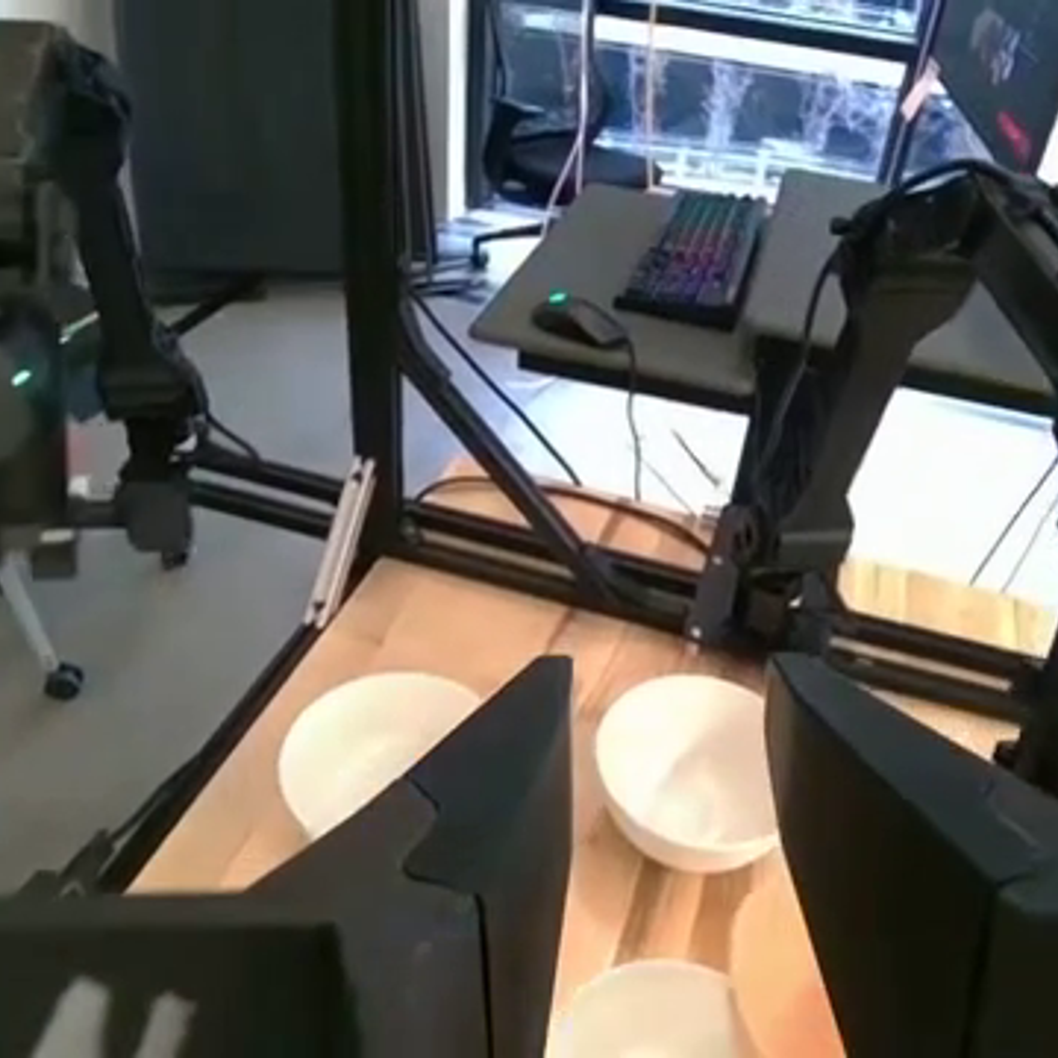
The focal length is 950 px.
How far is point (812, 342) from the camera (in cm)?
65.1
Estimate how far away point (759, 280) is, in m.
1.272
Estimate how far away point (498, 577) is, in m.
0.916
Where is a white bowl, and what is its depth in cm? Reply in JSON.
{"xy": [680, 753], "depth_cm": 72.7}
